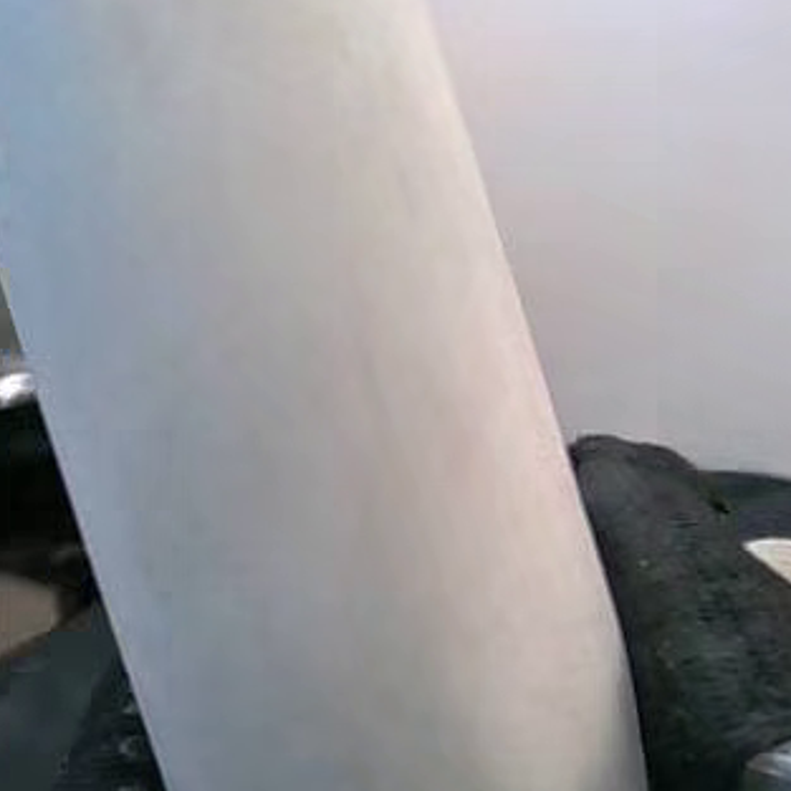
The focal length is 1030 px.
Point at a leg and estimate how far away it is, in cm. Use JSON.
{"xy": [281, 451], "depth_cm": 5.7}
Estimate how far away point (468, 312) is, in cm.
6.2
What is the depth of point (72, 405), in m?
0.06
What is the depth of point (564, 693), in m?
0.06
